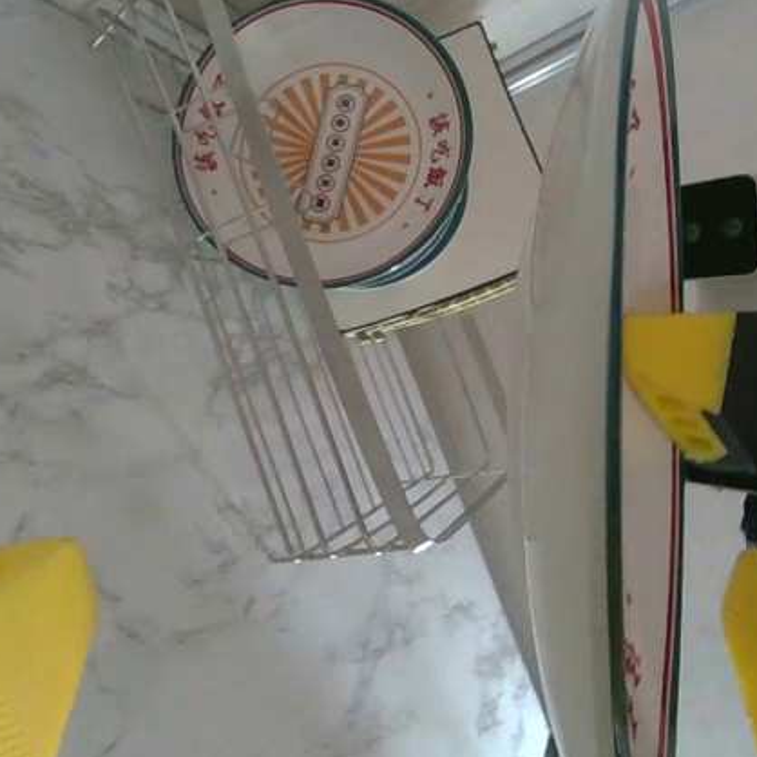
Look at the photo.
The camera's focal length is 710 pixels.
1. Would the fingertips undershoot the level of the rack @ x=330, y=506 were the gripper moved 24 centimetres forward along its axis? Reply YES or NO.
YES
2. Please state how far the rack @ x=330, y=506 has to travel left/right, up/down and forward/back, in directions relative to the camera, to get to the round plate @ x=363, y=98. In centimeters, please. Count right and down and forward as positive.
2.7, -28.5, -4.7
